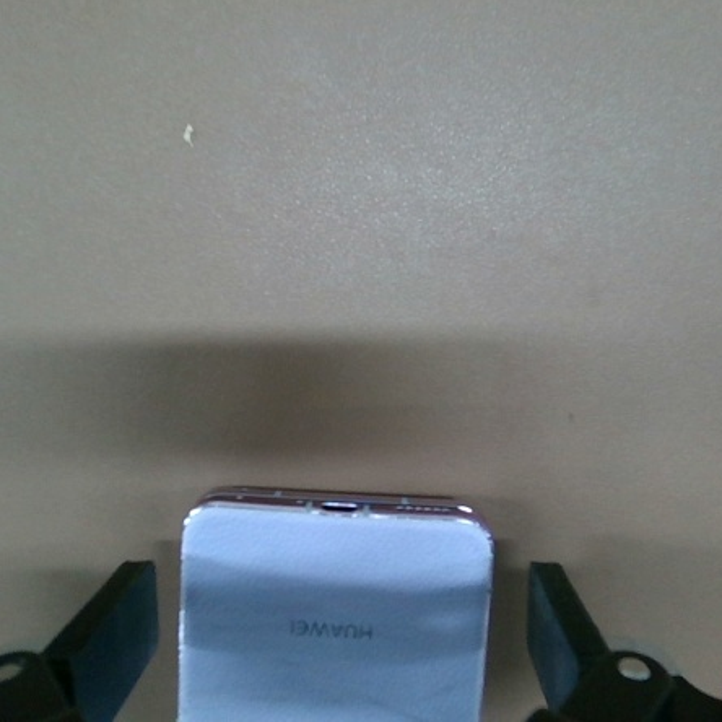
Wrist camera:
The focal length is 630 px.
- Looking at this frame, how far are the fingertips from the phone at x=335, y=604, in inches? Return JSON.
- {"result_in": 0.6}
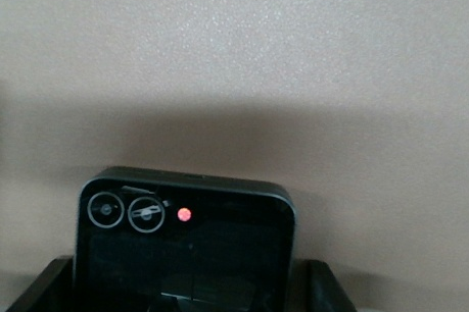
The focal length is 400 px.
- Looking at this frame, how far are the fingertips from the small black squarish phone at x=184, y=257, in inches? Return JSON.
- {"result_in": 1.7}
